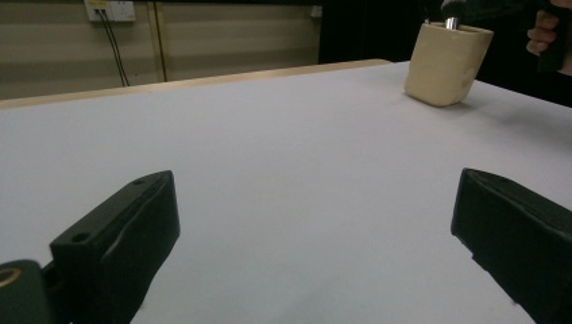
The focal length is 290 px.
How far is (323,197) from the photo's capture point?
25.1 cm

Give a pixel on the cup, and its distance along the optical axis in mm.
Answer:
[447, 64], 414 mm

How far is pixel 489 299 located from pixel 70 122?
41.5 cm

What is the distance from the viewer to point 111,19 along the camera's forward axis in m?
1.207

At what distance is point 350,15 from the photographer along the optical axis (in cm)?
138.8

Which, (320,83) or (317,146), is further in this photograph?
(320,83)

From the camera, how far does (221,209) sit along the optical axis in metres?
0.229

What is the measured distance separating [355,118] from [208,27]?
52.96 inches

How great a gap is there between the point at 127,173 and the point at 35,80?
1.311 metres

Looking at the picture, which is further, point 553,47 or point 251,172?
point 553,47

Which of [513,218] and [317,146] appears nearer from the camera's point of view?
[513,218]

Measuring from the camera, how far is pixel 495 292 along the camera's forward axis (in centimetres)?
18.7

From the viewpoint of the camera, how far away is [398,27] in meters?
1.274

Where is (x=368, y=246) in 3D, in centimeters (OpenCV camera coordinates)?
(5.9, 6.0, 21.1)

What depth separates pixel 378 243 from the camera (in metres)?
0.213

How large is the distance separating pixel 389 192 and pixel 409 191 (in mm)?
21

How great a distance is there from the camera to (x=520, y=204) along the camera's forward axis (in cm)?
7.0

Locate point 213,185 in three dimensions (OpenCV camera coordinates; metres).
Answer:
(-0.063, 0.020, 0.253)
